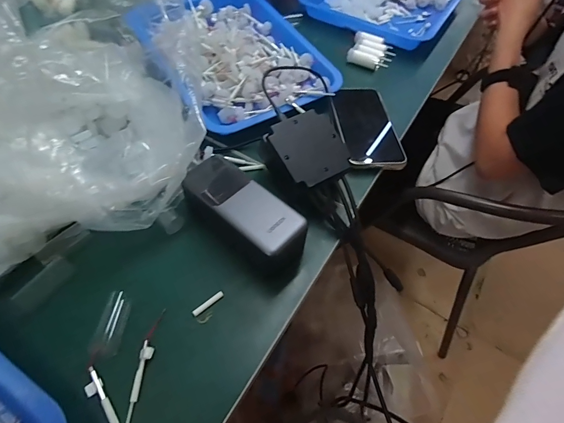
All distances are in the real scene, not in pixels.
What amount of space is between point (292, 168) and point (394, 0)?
55.6cm

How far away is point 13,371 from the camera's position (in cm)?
24.1

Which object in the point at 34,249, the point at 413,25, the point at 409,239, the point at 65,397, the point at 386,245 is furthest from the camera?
the point at 386,245

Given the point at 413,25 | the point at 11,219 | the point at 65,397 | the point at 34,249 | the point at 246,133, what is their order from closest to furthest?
the point at 65,397 → the point at 11,219 → the point at 34,249 → the point at 246,133 → the point at 413,25

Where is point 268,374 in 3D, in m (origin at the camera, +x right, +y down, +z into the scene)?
(-0.035, 0.417, 0.871)

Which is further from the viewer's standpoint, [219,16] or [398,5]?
[398,5]

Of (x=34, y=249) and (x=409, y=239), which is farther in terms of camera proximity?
(x=409, y=239)

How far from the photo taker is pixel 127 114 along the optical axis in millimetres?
420

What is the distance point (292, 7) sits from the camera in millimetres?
688

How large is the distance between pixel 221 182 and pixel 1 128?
0.218m

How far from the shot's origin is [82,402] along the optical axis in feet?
0.837

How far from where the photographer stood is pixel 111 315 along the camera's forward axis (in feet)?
0.969

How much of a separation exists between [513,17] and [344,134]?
38.0 cm

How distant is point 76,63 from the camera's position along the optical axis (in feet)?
1.180

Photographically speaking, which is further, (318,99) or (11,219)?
(318,99)

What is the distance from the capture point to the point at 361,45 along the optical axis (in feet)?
1.837

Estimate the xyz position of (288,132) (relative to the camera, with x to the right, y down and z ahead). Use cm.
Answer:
(0.7, -8.3, 35.7)

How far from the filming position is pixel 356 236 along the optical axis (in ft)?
1.186

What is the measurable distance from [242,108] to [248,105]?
0.014m

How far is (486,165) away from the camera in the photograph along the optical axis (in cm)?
55.8

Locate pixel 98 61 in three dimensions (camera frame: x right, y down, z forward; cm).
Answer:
(-20.4, -16.6, 37.6)

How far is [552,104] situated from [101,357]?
2.266 ft

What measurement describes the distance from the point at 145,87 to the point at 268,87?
0.157m
